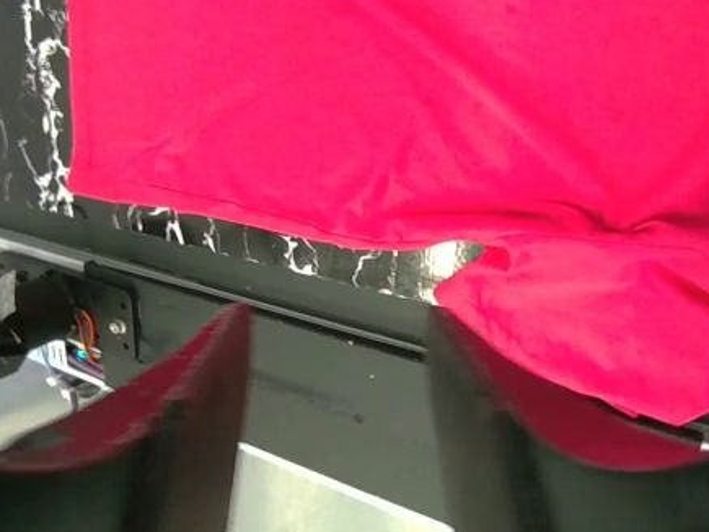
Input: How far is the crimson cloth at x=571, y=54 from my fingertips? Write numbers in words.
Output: Twenty-six centimetres.
